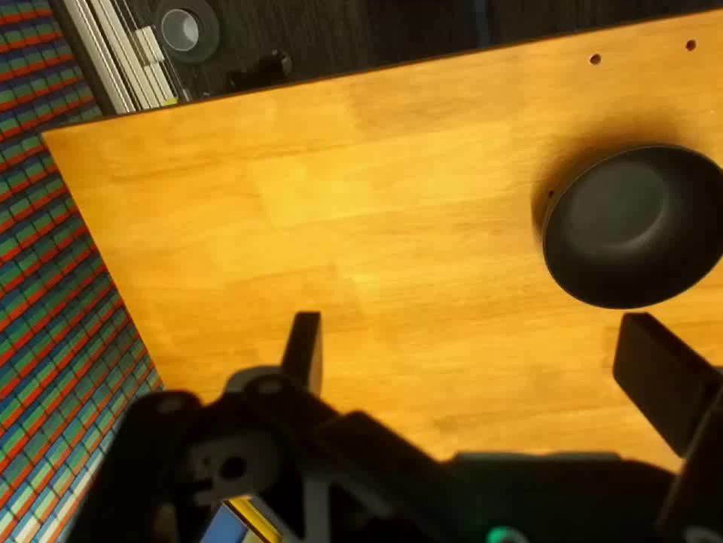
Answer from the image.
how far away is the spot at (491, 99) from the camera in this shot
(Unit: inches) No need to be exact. 21
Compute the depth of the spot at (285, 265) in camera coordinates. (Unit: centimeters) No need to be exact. 66
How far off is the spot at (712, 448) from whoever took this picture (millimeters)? 88
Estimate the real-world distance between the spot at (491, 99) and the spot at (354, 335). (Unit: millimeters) 330
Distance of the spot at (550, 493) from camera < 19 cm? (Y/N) Y
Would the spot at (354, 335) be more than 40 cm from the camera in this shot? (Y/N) Y
